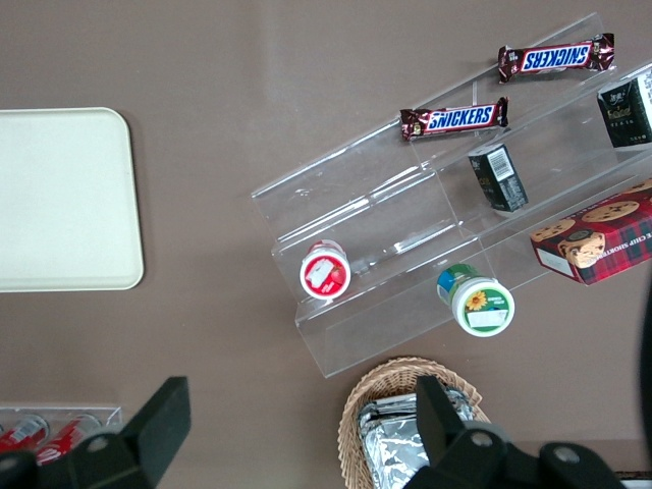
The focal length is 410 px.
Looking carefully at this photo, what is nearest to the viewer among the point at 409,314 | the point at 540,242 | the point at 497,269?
the point at 540,242

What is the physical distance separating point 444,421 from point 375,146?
0.465 m

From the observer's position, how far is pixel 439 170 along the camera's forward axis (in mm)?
543

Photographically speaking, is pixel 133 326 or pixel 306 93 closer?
pixel 306 93

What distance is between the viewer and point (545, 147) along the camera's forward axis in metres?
0.537

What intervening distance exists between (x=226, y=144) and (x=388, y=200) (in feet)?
0.761

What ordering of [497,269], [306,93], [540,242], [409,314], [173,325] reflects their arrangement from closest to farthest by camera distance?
[540,242] → [497,269] → [409,314] → [306,93] → [173,325]

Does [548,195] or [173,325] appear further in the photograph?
[173,325]

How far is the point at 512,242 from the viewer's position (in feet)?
1.526

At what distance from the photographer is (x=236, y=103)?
0.537 metres

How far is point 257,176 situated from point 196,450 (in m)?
0.437

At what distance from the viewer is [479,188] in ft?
1.796

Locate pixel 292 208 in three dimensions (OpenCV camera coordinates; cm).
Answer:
(-5.4, -4.6, 55.7)

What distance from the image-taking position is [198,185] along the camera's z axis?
55.7cm

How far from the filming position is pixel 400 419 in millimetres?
531

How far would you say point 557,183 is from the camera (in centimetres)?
54.0

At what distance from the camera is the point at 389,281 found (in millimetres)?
560

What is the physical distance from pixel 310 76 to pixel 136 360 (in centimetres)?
48.1

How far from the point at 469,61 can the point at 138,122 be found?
1.453ft

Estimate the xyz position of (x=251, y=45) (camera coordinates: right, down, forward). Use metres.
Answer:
(-0.105, -0.253, 0.524)

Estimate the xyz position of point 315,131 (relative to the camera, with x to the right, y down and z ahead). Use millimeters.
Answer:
(-23, -147, 540)

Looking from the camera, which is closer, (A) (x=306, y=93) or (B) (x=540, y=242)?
(B) (x=540, y=242)

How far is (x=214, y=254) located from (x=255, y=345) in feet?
0.488
